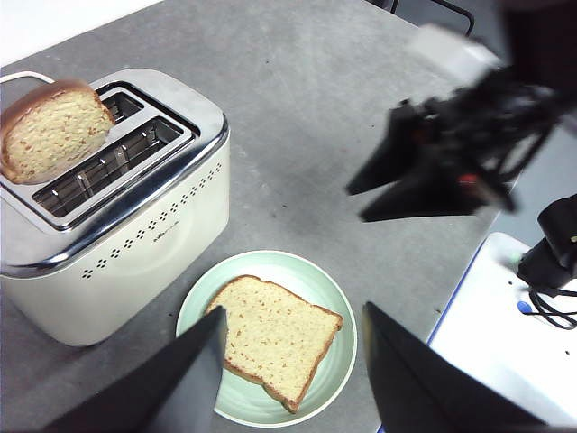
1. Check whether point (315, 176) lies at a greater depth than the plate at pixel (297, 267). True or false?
True.
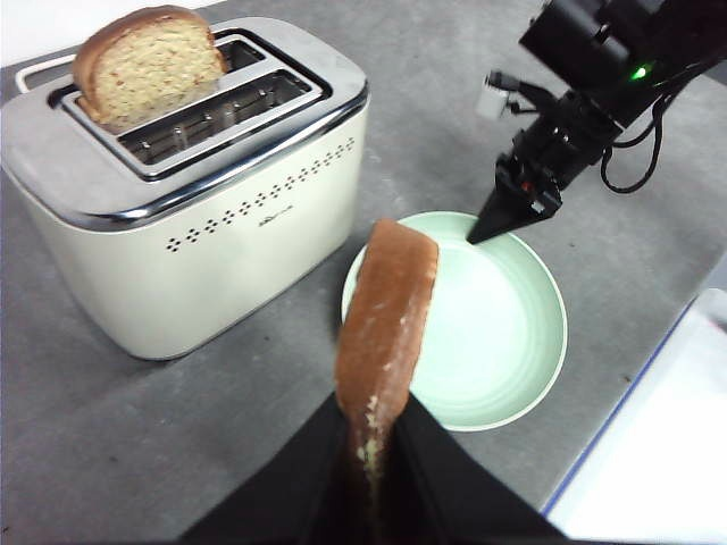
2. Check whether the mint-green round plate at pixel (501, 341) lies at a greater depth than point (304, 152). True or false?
True.
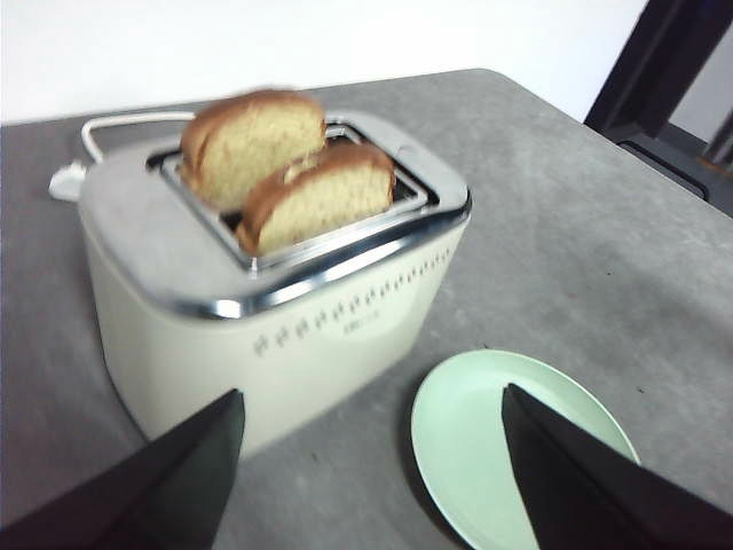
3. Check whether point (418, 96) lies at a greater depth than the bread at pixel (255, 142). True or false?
True.
